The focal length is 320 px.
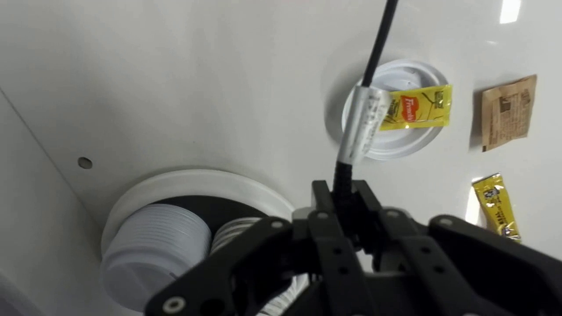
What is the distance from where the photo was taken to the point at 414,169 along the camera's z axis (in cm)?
31.6

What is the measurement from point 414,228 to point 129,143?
0.262 metres

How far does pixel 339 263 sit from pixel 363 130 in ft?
0.246

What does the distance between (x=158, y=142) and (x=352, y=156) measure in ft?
0.673

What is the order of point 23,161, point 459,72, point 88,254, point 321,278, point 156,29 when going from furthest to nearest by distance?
point 88,254
point 23,161
point 459,72
point 156,29
point 321,278

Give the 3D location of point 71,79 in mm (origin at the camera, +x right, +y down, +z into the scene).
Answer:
(-172, -66, 262)

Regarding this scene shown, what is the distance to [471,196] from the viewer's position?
13.23 inches

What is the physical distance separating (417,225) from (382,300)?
0.171 feet

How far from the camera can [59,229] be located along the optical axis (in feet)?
1.012

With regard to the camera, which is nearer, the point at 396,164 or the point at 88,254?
the point at 396,164

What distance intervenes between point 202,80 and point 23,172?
0.602ft

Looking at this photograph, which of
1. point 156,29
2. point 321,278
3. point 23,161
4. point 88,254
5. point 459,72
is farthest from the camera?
point 88,254

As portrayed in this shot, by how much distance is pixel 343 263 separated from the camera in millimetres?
91

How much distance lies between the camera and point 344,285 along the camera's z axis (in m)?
0.080

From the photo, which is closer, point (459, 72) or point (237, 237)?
point (237, 237)

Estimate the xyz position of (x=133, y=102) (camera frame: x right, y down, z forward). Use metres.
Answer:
(-0.127, -0.050, 0.273)

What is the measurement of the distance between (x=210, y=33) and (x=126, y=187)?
0.178 meters

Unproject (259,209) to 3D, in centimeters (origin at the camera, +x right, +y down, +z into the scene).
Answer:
(-2.4, 4.9, 31.9)

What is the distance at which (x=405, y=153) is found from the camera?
29.7cm

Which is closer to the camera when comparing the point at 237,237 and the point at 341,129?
the point at 237,237

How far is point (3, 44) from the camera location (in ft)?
0.808

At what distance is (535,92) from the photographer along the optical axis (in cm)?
27.6

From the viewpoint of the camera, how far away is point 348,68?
0.857ft
